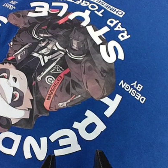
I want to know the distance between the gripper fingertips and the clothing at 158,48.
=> 6.7 in.
